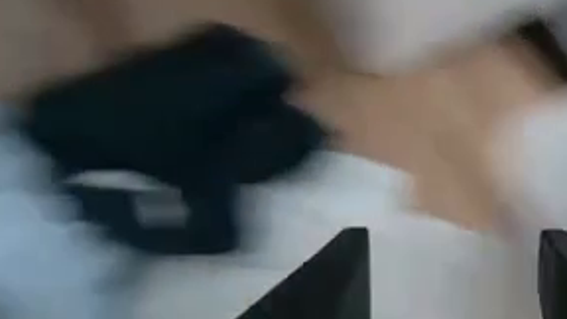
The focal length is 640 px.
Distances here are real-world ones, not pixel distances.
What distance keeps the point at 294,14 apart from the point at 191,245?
27.7 centimetres

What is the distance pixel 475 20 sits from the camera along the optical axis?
0.512 m

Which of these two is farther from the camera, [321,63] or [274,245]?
[321,63]

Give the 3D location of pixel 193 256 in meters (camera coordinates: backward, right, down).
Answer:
(-0.350, -0.045, 0.051)

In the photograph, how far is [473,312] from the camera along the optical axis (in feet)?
1.260

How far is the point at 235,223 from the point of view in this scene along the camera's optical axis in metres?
0.363

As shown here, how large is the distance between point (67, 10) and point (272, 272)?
305 mm

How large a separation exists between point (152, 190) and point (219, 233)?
0.046 meters

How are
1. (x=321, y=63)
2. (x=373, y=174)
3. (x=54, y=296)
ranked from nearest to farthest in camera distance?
(x=54, y=296) < (x=373, y=174) < (x=321, y=63)

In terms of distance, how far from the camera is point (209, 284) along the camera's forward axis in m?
0.335

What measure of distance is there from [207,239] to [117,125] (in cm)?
9.3

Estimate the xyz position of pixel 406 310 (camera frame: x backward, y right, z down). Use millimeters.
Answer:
(-359, 71, 86)

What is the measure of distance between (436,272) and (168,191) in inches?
6.57

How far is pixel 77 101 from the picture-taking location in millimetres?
408

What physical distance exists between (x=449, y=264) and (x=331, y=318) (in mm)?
351

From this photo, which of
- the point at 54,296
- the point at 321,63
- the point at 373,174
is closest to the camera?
the point at 54,296

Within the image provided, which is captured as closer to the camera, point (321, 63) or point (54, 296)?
point (54, 296)

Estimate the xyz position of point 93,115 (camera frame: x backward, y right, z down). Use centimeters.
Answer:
(-39.9, -10.8, -2.6)

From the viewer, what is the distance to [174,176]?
1.247 ft

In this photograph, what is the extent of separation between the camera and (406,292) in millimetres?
366

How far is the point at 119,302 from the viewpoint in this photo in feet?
1.098

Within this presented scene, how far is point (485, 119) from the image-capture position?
20.24 inches
